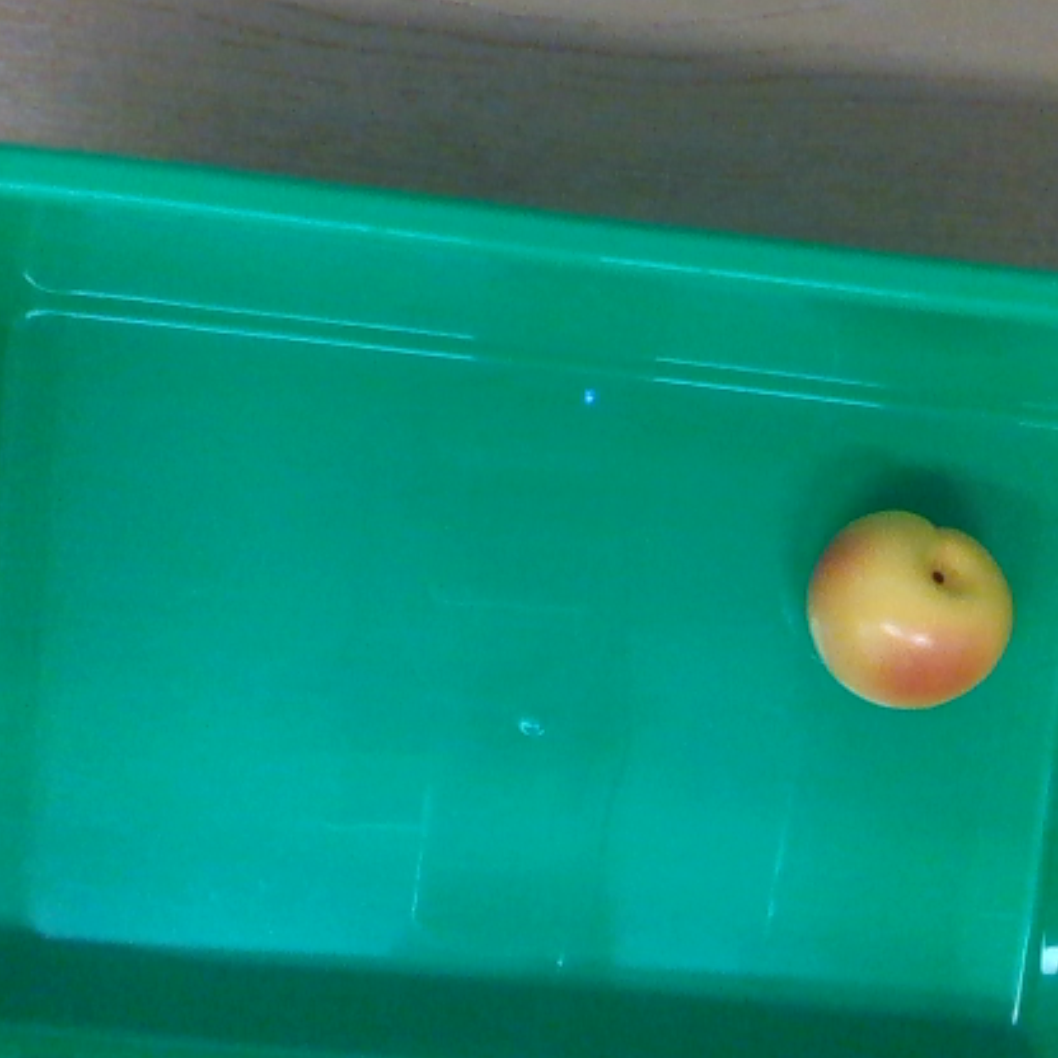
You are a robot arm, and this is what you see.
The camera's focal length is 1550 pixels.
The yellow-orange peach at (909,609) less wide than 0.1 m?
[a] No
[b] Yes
[b]
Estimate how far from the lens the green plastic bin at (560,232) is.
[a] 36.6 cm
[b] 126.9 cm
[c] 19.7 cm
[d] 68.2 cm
[a]
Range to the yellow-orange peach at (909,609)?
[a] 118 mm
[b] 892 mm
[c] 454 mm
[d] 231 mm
[c]
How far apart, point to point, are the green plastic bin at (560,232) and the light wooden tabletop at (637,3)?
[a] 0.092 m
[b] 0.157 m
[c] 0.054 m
[b]
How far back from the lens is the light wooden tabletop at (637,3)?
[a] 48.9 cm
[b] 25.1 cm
[a]
